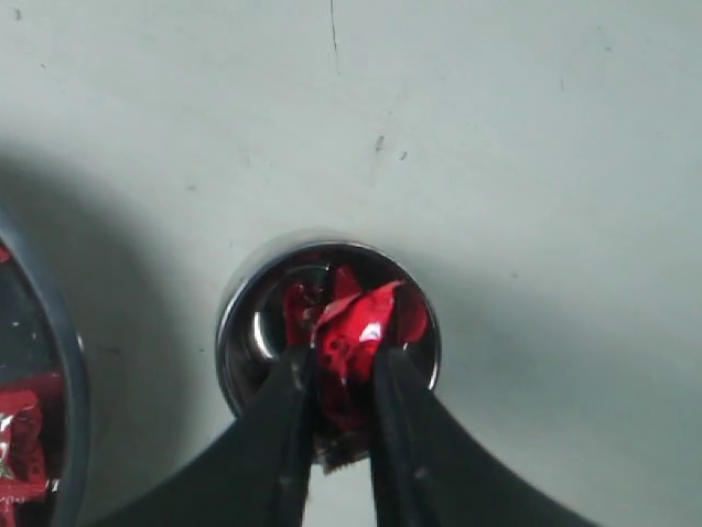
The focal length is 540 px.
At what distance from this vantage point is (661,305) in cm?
25.8

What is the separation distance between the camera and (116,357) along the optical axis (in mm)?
223

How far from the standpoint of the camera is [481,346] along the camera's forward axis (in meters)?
0.25

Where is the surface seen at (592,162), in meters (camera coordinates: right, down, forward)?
(0.111, -0.046, 0.249)

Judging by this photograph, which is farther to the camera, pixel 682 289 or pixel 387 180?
pixel 682 289

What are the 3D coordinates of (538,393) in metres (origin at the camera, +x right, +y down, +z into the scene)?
(0.085, 0.059, 0.252)

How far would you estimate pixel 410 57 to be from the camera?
23.4cm

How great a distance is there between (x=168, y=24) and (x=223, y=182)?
67mm

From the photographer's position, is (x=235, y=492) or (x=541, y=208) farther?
(x=541, y=208)

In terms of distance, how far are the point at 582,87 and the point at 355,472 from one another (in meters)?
0.20

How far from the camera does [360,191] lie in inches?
9.22

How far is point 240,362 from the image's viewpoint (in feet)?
0.52

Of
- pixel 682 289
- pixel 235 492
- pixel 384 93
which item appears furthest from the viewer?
pixel 682 289

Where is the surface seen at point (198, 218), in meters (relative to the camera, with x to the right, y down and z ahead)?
(-0.063, -0.019, 0.225)

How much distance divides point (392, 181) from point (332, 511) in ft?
0.47

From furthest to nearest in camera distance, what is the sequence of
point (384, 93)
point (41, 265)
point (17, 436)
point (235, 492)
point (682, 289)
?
point (682, 289)
point (384, 93)
point (17, 436)
point (41, 265)
point (235, 492)

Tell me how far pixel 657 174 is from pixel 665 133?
1.9cm

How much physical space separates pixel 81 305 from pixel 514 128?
0.20 m

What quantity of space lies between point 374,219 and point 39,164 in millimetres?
136

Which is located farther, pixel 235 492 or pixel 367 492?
pixel 367 492

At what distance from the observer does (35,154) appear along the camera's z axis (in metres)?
0.21

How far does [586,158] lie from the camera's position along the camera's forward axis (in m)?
0.25

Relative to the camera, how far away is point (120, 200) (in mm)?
220
